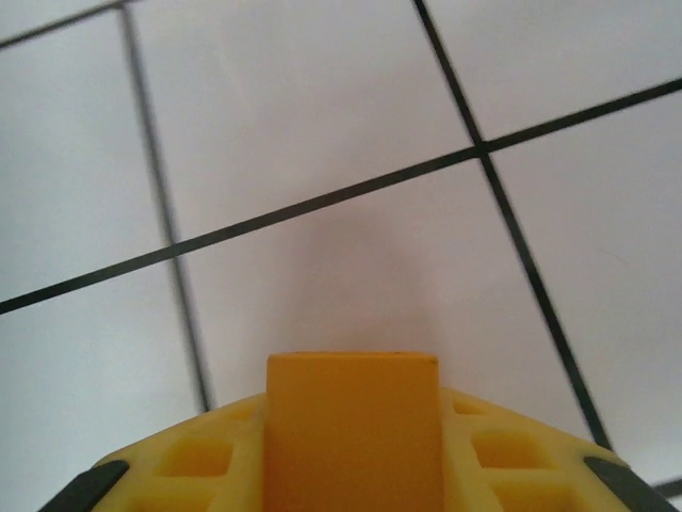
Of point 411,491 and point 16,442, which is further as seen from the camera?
point 16,442

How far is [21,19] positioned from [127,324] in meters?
0.128

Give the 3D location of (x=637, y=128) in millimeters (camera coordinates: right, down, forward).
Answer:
(88, -39, 123)

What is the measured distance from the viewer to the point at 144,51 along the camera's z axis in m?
0.150

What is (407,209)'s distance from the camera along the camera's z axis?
126mm

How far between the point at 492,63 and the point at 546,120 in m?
0.025

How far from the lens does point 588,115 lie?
0.413 ft

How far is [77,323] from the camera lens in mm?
131

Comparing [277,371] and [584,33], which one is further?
[584,33]

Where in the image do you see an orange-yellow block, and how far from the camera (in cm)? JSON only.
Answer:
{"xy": [352, 410], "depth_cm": 7.7}

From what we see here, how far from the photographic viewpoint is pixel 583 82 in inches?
5.03

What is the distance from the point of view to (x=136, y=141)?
142 mm

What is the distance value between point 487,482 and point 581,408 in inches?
2.72

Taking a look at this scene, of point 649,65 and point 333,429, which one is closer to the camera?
point 333,429

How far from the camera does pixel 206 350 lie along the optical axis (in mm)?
125

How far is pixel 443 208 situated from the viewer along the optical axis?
0.410 ft

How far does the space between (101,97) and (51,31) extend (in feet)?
0.126

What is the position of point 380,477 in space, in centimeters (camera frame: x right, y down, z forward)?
(0.7, 3.8, 7.4)
